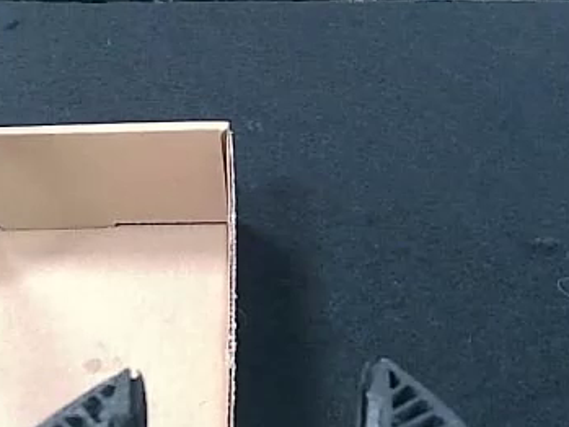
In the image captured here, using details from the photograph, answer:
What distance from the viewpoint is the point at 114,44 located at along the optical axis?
0.374 meters

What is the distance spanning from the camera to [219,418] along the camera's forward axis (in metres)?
0.234

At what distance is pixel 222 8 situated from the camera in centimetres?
39.3

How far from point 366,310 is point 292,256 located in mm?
36

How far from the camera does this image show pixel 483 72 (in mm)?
355

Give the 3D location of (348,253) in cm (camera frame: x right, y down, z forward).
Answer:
(2.4, 1.5, 28.4)

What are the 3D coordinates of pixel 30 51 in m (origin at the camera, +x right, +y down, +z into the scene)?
(-0.129, -0.083, 0.372)

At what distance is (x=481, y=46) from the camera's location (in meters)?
0.368

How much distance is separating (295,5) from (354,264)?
0.172 meters

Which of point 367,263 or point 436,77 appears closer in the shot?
point 367,263

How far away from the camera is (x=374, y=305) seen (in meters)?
0.268

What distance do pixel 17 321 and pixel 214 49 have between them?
0.175 m

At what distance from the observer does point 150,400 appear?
23.8 centimetres

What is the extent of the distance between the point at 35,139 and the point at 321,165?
0.120 m

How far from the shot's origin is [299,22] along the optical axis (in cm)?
38.4

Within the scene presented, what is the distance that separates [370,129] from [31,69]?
169 mm

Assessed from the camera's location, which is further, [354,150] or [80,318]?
[354,150]

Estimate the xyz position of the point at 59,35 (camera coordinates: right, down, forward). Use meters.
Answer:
(-0.116, -0.092, 0.380)

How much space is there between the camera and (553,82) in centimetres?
35.0

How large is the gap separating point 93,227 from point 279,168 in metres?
0.082

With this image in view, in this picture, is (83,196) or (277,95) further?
(277,95)
